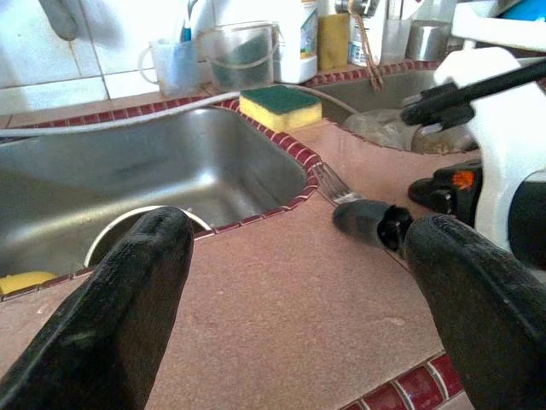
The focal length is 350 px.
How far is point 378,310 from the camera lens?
192mm

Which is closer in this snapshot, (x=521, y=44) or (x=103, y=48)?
(x=103, y=48)

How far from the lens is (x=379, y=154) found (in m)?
0.354

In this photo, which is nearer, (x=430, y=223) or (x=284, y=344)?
(x=430, y=223)

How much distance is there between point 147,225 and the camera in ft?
0.279

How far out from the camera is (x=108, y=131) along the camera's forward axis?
1.582 feet

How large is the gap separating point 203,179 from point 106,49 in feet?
0.786

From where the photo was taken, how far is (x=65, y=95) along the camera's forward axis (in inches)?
20.22

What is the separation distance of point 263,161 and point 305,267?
251 mm

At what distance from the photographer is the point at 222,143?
534mm

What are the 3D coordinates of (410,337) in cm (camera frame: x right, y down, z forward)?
(7.0, 7.0, 17.8)

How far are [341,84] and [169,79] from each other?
299mm

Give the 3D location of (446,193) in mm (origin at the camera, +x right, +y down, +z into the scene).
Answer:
(119, -6, 240)

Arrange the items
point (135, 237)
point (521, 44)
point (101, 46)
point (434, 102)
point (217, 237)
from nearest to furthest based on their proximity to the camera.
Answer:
point (135, 237) < point (434, 102) < point (217, 237) < point (101, 46) < point (521, 44)

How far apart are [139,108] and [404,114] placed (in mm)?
430

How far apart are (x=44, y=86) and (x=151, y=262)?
55.6 centimetres

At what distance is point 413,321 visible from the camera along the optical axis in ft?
0.608

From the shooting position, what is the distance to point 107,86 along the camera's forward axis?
0.534 m

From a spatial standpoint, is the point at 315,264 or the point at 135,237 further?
the point at 315,264

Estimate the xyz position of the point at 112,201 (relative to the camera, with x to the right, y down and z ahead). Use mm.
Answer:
(-253, -2, 531)

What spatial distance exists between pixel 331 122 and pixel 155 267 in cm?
39.0

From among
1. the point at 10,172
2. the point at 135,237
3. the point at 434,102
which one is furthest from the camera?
the point at 10,172

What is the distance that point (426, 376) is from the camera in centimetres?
16.2
